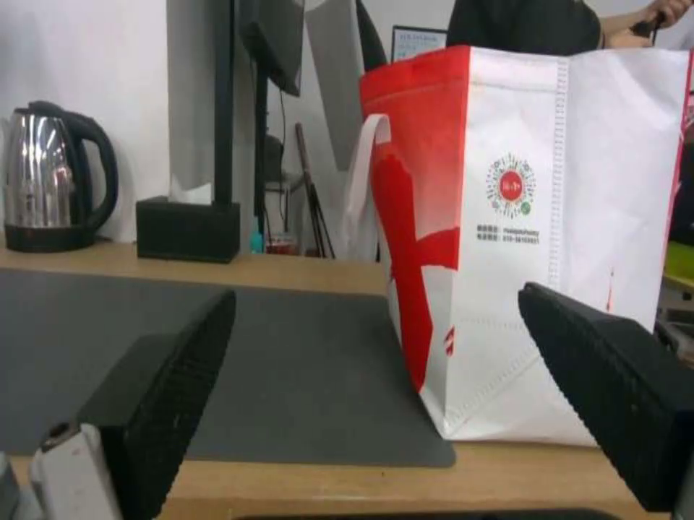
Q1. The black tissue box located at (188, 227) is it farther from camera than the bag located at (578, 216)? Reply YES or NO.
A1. YES

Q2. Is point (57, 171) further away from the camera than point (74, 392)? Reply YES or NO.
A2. YES

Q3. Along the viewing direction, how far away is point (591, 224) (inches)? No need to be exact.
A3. 13

